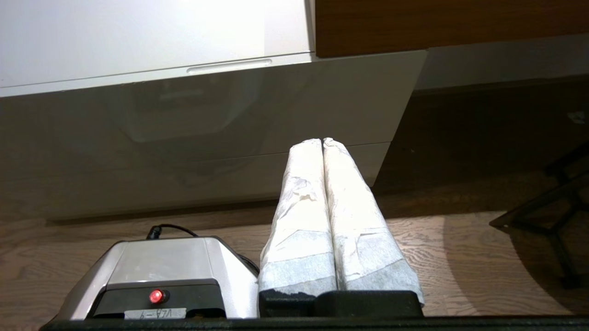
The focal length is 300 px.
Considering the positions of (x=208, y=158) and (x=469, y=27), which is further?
(x=208, y=158)

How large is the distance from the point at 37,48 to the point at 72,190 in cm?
39.3

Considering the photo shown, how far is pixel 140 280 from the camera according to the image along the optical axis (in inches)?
24.47

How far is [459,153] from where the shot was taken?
0.937 metres

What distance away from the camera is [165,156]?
0.613 m

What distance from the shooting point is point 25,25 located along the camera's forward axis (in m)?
0.474

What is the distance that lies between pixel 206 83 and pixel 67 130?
0.279m

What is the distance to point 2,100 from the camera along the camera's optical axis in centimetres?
43.0

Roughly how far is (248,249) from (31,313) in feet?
2.100

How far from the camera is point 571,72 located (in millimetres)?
986

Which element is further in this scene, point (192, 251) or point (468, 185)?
point (468, 185)

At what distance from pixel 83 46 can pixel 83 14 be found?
77 mm

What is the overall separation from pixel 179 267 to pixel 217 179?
0.705 feet

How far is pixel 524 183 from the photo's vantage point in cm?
87.8

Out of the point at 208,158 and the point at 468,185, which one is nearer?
the point at 208,158

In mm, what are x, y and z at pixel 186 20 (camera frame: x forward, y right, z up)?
(454, -171, 226)

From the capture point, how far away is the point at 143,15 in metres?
0.466

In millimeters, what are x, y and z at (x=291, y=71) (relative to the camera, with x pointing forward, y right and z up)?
(426, -8, 138)

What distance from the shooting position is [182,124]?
51.7 cm

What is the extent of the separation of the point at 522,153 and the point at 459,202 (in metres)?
0.274

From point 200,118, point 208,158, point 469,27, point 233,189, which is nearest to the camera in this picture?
point 469,27

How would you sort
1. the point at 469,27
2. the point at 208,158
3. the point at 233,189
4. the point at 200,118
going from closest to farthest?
1. the point at 469,27
2. the point at 200,118
3. the point at 208,158
4. the point at 233,189

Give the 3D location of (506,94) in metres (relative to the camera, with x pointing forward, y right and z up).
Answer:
(1.013, 0.717, 0.251)
